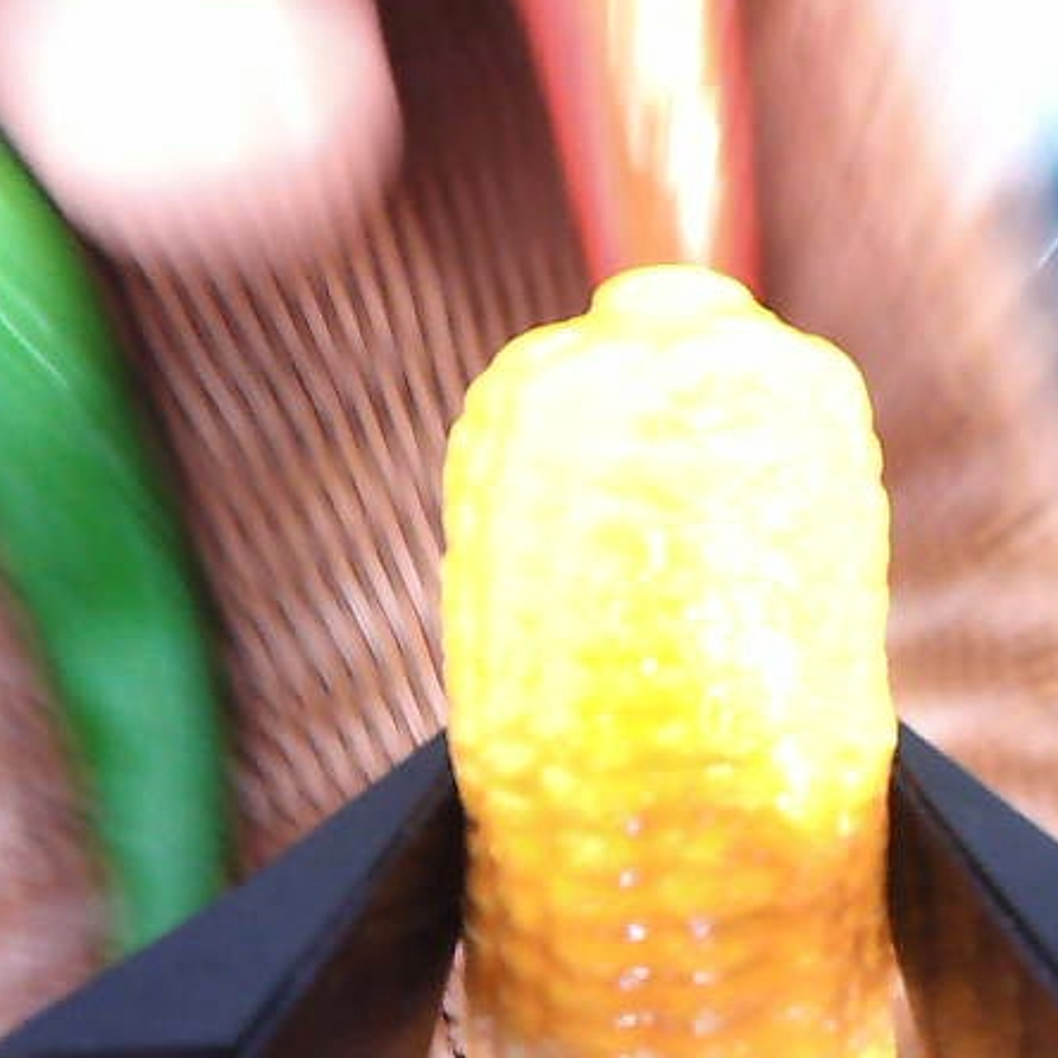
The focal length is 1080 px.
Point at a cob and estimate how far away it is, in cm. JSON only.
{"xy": [670, 704], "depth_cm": 8.6}
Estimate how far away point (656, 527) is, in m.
0.088
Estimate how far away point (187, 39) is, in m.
0.167
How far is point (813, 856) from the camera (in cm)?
9.0
